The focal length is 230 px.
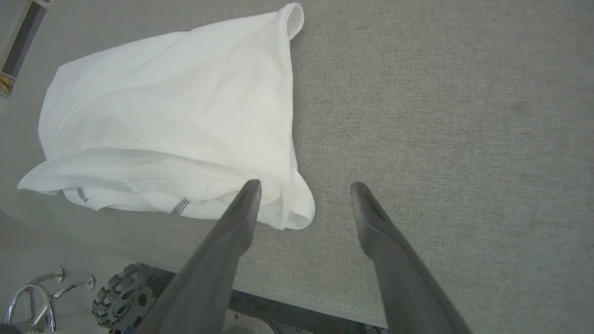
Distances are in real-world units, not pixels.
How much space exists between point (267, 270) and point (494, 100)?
0.213 m

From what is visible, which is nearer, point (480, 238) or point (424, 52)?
point (480, 238)

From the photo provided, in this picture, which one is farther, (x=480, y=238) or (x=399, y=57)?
(x=399, y=57)

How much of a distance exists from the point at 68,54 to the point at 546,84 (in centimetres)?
56.1

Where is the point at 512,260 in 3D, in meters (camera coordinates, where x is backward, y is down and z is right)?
(-0.142, 0.061, 0.138)

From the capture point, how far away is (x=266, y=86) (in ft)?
0.572

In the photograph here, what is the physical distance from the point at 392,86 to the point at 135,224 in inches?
11.41

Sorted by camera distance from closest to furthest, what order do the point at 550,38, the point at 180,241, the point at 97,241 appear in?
the point at 550,38
the point at 180,241
the point at 97,241

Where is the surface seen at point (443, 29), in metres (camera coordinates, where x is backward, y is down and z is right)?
(-0.168, -0.103, 0.110)

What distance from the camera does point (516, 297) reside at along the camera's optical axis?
0.457 feet

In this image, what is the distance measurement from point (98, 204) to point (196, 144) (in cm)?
16.1

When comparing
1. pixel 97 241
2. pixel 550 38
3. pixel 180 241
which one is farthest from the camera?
pixel 97 241

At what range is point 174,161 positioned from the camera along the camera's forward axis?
0.616 ft

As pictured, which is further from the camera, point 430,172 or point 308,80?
point 308,80

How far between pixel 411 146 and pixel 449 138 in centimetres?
2.5

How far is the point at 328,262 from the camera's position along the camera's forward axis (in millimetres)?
176

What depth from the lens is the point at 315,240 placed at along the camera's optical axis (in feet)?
0.595

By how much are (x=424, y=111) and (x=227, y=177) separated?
6.08 inches

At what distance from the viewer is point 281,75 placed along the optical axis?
17.5cm

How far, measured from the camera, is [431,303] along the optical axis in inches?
2.20

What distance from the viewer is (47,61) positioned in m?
0.355

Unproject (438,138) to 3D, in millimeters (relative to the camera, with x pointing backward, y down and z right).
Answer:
(-160, -20, 100)

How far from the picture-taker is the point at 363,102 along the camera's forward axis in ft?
0.585
